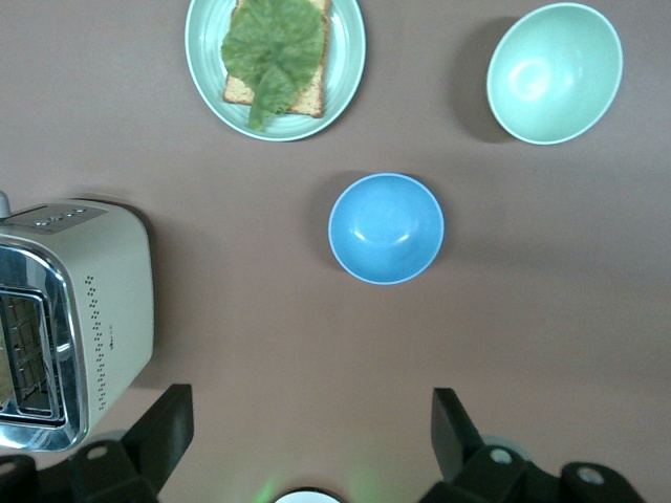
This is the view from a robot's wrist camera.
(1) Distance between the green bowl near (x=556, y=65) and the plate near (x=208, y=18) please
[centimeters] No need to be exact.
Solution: 39 cm
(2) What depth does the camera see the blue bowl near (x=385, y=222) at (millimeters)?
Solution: 523 mm
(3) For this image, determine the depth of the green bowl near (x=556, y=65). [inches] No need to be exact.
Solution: 18 in
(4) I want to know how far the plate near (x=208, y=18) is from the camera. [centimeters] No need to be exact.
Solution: 45 cm
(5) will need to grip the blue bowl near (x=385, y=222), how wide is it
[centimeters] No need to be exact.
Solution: 14 cm
